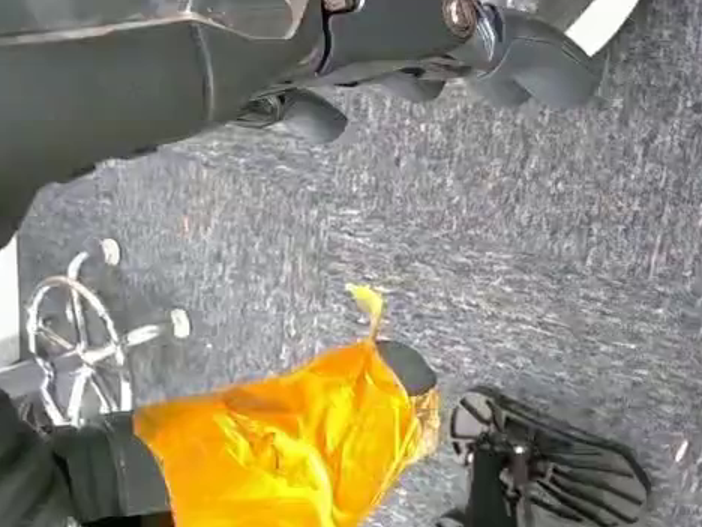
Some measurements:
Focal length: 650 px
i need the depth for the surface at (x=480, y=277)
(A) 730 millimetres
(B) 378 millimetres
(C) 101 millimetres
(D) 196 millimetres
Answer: (A)
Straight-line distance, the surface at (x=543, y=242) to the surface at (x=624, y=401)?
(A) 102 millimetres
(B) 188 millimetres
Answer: (B)
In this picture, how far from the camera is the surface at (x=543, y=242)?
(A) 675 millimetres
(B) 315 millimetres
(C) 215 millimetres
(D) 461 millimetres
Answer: (A)
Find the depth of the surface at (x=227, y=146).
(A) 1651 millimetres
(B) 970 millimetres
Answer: (B)
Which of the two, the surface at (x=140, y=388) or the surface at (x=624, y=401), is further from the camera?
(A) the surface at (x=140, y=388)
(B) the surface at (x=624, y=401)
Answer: (A)
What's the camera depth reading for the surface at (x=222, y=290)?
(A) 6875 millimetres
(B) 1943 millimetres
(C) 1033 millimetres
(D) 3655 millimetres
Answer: (C)
